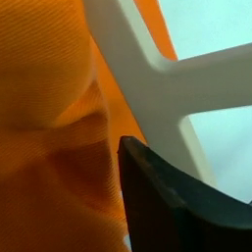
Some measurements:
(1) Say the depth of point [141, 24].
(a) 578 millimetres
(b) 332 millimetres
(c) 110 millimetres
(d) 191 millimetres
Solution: (c) 110 millimetres
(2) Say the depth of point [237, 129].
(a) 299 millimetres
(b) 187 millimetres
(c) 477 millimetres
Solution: (c) 477 millimetres
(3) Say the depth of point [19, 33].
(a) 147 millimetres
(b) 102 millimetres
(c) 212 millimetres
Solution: (b) 102 millimetres
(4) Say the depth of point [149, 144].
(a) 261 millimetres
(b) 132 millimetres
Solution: (b) 132 millimetres
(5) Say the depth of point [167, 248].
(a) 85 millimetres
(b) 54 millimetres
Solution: (a) 85 millimetres
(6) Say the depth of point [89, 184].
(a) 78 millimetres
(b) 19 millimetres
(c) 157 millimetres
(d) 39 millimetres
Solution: (c) 157 millimetres
